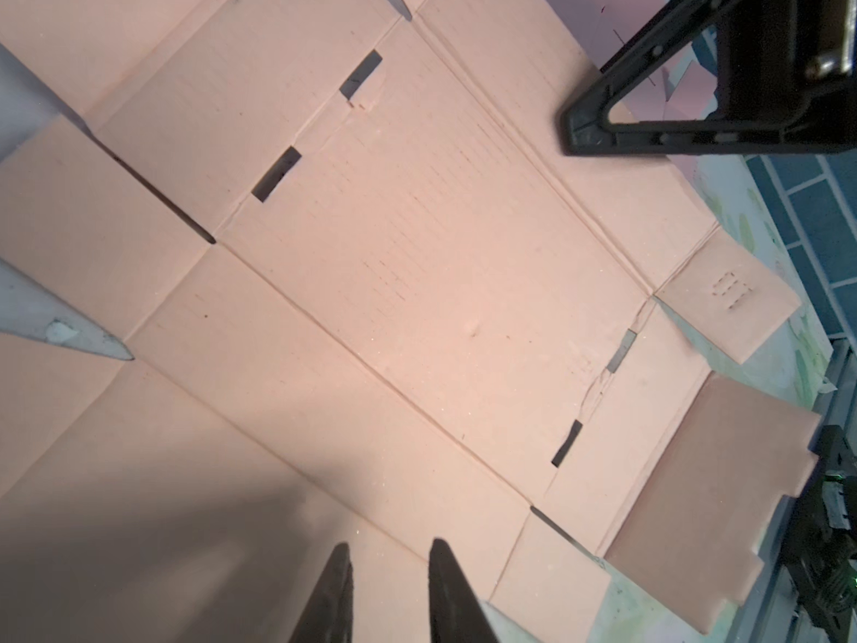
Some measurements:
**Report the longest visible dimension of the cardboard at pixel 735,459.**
10 centimeters

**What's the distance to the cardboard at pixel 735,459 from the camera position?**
16 centimeters

